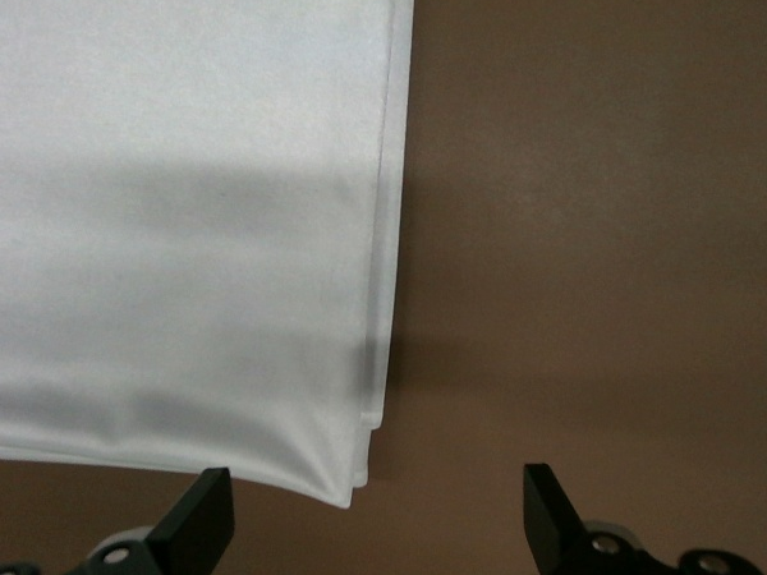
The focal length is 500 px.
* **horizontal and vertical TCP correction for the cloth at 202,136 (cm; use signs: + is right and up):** -9, 13
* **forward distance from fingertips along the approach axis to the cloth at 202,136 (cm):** 10
